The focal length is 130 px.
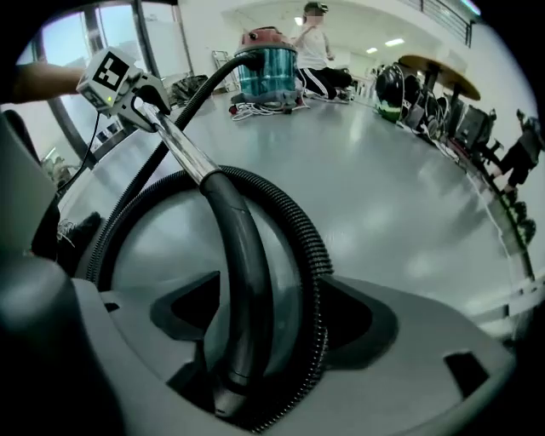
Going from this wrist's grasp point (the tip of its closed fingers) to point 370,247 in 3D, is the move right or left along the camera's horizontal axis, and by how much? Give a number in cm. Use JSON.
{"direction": "right", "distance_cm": 16.4}

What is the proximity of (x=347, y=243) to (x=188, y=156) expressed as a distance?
25.6cm

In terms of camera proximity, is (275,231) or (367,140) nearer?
(275,231)

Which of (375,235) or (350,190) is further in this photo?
(350,190)

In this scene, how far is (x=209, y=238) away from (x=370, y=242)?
0.256 m

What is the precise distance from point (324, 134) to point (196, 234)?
48.1 cm

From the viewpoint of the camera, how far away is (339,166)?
0.908 feet

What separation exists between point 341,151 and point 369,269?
0.317 metres

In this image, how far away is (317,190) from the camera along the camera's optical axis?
236mm

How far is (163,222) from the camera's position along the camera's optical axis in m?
0.215

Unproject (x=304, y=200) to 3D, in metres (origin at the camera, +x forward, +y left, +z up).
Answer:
(0.223, -0.064, 0.023)

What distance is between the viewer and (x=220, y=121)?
0.559 metres

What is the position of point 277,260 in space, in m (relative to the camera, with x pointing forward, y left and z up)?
(0.168, -0.012, -0.063)

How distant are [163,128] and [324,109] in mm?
839

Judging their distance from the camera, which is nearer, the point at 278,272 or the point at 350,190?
the point at 278,272

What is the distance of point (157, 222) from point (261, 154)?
0.289m

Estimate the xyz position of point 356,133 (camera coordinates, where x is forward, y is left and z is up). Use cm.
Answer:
(40.5, -35.1, 32.0)

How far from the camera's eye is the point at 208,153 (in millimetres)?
352

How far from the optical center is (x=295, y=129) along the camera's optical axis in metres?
0.410

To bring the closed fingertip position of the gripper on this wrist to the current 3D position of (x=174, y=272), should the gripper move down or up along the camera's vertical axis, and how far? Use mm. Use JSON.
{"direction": "down", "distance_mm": 37}

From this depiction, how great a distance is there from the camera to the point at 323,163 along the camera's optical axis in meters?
0.284

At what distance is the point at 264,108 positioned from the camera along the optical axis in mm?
552

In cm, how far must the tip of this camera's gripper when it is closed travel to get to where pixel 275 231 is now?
9.1

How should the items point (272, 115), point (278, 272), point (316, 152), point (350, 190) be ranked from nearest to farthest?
point (278, 272)
point (350, 190)
point (316, 152)
point (272, 115)

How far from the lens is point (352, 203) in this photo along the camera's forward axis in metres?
0.214

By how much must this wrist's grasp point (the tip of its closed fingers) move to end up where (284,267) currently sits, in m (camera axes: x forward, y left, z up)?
(0.055, -0.029, -0.019)

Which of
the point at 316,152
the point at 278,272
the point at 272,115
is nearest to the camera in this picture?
the point at 278,272
